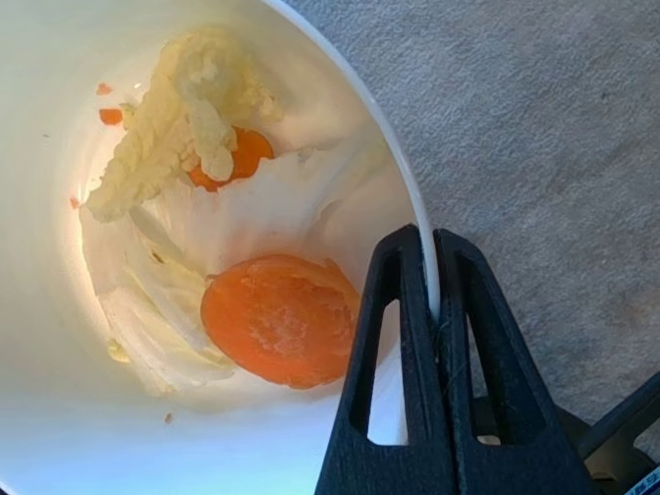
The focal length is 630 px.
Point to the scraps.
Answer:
(187, 151)

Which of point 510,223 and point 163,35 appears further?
point 510,223

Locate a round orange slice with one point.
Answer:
(282, 318)

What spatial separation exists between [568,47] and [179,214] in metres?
0.65

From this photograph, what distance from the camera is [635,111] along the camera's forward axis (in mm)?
691

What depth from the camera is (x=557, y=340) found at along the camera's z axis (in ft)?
2.53

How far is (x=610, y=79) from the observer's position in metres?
0.69

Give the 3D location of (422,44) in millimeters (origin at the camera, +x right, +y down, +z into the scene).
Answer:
(108, -232, 726)

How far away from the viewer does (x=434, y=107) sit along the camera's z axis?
28.94 inches

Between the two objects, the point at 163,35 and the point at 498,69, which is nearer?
the point at 163,35

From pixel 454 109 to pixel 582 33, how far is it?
162 mm

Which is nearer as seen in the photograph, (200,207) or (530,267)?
(200,207)

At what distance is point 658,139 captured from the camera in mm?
691

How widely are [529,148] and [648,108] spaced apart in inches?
5.39

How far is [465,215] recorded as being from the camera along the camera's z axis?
0.75 metres

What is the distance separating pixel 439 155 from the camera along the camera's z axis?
0.74 meters

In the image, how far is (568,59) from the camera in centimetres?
69.6

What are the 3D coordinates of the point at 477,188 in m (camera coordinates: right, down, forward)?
(0.177, -0.070, 0.743)
